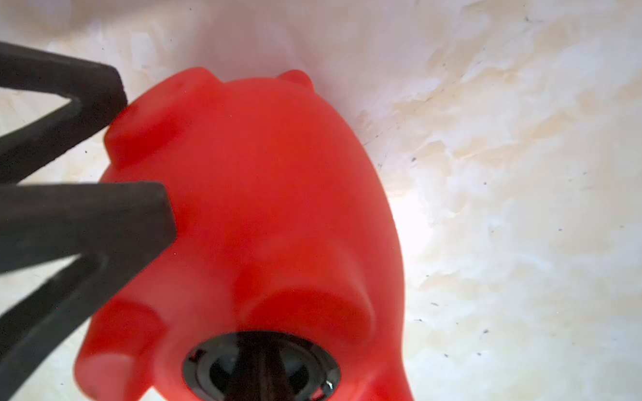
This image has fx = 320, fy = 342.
Could you check which is nearer to the camera, the spot at (34, 153) or the spot at (553, 329)?
(A) the spot at (553, 329) (B) the spot at (34, 153)
-> B
Distance of the spot at (584, 296) from camera < 0.34 meters?
(A) No (B) Yes
-> B
How much extra distance from the camera does the spot at (609, 112) have compared with the spot at (228, 270)?
(A) 0.10 meters (B) 0.02 meters (C) 0.05 meters (D) 0.01 meters
-> A
From this vantage point, how far off is the spot at (518, 305)?
(A) 0.20 meters (B) 0.10 meters
-> A
